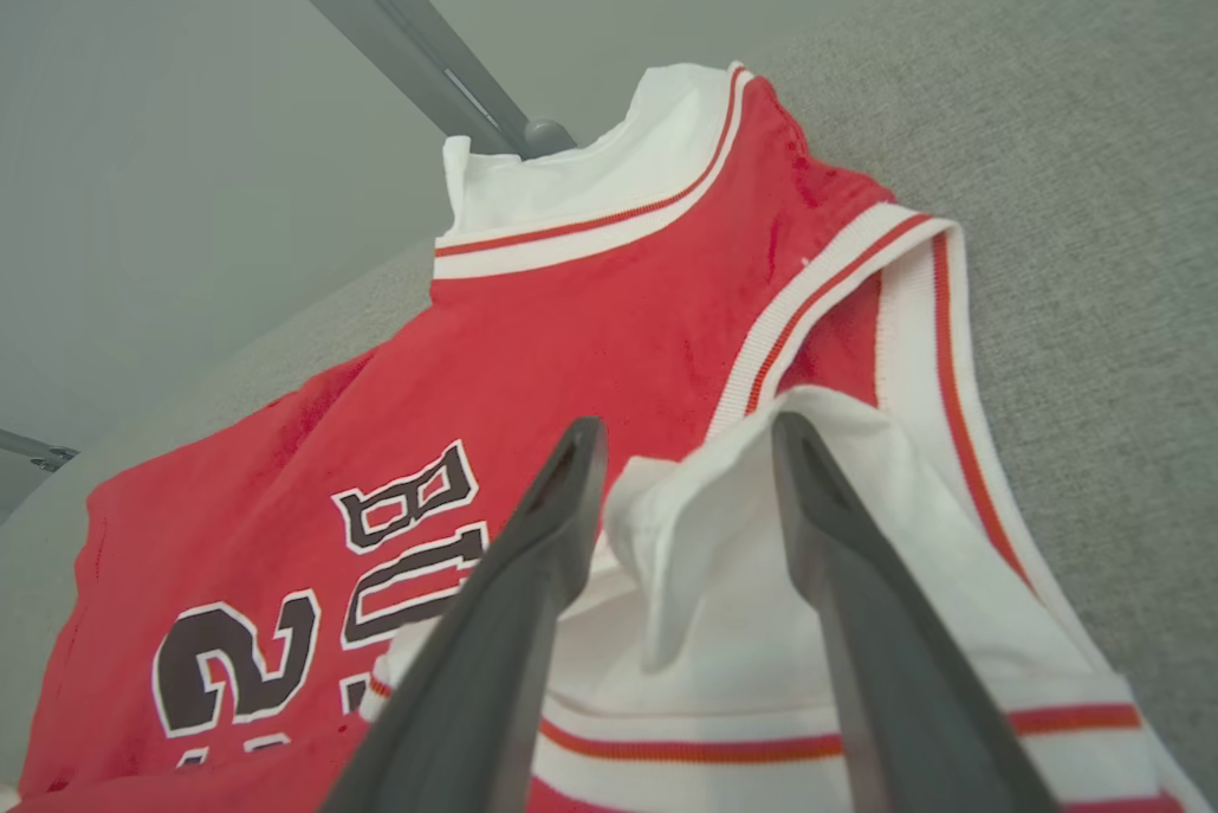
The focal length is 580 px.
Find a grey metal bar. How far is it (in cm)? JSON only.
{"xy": [407, 45], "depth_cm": 49.2}
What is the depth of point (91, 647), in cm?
25.6
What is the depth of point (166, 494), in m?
0.287
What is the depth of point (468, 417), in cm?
20.2
